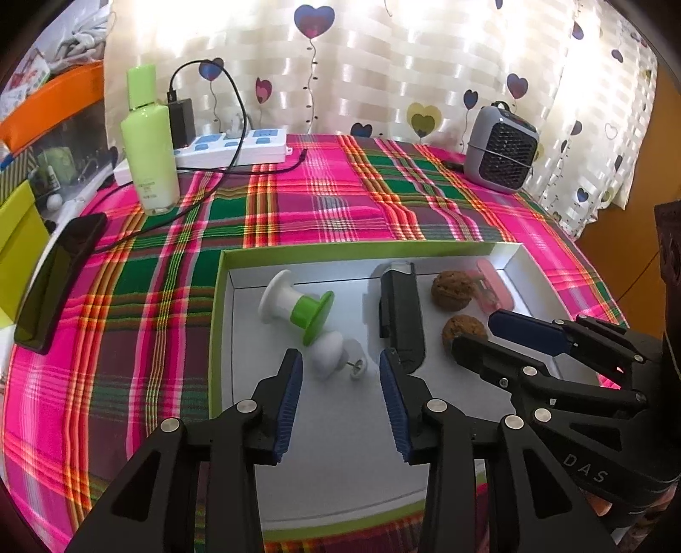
What distance is the spot at pixel column 158, row 295 from the camera at, in metres? Reply in plain English.
Its depth is about 0.155 m.
Which is more close to camera, the spot at pixel column 136, row 271 or the spot at pixel column 356, row 104? Reply in plain English.
Going with the spot at pixel column 136, row 271.
Any idea how far the spot at pixel column 136, row 271 is from the spot at pixel column 158, row 295, in metres? Reply in plain English.
Somewhere around 0.040 m.
Compare the depth of the spot at pixel column 173, row 235 and the spot at pixel column 375, row 187; which is closer to the camera? Reply in plain English.
That would be the spot at pixel column 173, row 235.
